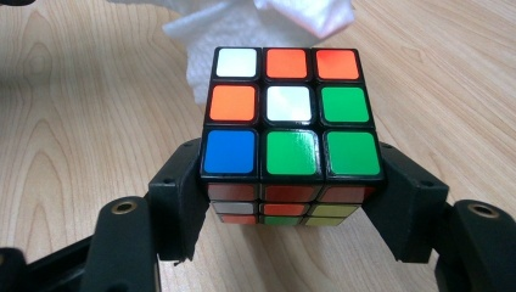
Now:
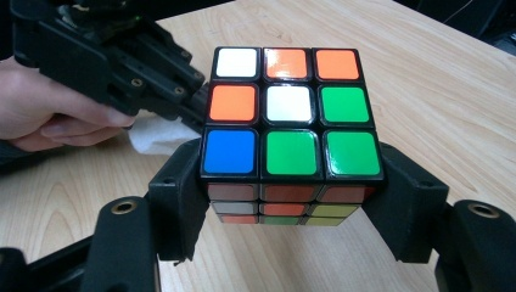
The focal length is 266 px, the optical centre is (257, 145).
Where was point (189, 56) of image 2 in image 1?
out of view
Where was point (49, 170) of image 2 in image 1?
[33, 106]
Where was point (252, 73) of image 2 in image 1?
moved
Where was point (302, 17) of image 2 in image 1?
out of view
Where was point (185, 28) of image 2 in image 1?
out of view
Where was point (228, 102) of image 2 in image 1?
moved
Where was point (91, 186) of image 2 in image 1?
[83, 125]
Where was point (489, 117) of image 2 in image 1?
out of view
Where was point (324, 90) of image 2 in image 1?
moved
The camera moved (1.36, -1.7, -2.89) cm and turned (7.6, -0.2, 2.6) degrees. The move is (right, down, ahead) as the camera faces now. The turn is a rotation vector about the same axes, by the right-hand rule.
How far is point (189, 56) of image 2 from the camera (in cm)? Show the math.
Same point in image 1: out of view, so can't triangulate
Estimated depth ≈ 17.8 cm
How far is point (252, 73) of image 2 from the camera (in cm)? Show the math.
Same point in image 1: it moved, so can't triangulate
Estimated depth ≈ 8.4 cm
